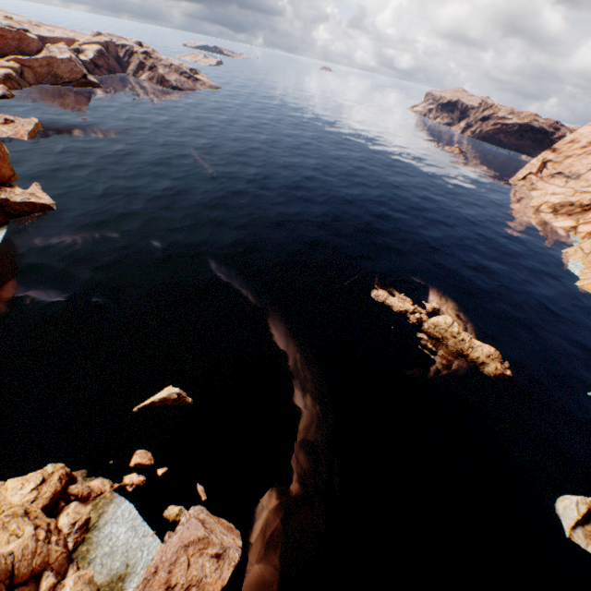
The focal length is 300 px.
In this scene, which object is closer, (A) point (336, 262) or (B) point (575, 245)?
(A) point (336, 262)

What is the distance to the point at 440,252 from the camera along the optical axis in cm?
5203

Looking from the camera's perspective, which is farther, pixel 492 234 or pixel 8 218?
pixel 492 234

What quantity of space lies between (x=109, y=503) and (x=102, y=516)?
0.72 metres

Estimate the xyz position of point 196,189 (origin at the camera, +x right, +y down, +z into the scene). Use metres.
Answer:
(-18.18, -19.37, 54.12)

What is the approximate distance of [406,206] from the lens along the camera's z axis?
6538cm

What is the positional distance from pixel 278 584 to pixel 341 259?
3655 cm

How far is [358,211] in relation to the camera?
58.9 metres

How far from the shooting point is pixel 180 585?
16.1 metres

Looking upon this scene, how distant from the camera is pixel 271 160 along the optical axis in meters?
73.0

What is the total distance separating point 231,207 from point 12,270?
30230 millimetres

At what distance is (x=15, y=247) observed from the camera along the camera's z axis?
34969mm

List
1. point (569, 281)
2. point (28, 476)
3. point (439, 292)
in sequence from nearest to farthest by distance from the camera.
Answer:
point (28, 476)
point (439, 292)
point (569, 281)

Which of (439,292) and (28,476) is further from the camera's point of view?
(439,292)

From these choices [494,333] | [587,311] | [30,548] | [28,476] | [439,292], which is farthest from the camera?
[587,311]

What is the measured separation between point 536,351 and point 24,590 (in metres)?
48.8

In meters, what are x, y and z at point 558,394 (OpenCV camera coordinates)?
(28.64, 10.82, 32.22)

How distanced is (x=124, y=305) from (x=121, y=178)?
108ft

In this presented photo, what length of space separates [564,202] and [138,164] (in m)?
99.1

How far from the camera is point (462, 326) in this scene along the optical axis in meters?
38.1

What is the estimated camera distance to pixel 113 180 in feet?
169

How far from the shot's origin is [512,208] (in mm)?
76812

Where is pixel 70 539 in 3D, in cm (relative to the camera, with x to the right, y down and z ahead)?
(-1267, 1377, 1666)
